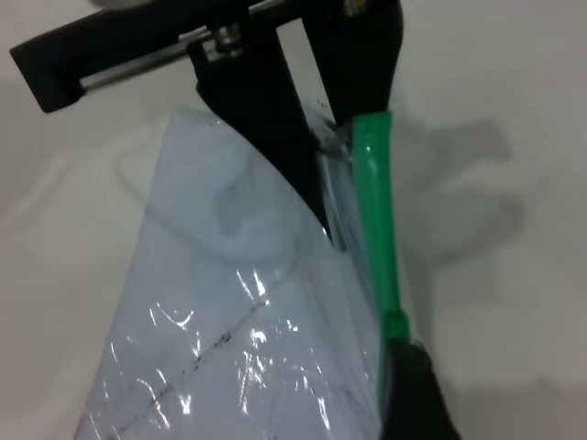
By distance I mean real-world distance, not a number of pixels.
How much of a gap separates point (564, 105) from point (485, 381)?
152 mm

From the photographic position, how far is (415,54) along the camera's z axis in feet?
1.09

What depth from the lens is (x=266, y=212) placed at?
322 millimetres

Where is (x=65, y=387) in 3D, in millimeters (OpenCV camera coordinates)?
(-126, 92, 318)

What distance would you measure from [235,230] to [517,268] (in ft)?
0.50

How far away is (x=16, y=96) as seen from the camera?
399mm

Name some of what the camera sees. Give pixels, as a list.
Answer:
- green strip [379,221]

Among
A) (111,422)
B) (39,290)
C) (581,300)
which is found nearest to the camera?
(581,300)

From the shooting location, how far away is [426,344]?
10.94 inches

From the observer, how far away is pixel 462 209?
295 millimetres

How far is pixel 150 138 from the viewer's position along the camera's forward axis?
0.36m

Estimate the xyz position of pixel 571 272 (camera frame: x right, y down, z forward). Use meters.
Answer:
(0.137, 0.023, 0.273)

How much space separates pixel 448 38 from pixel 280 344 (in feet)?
0.67

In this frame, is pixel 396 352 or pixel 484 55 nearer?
pixel 396 352

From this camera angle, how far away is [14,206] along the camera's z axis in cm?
36.9

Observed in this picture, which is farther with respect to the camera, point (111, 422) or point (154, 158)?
point (154, 158)

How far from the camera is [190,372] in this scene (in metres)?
0.30

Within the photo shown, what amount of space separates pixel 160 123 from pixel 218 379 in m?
0.17
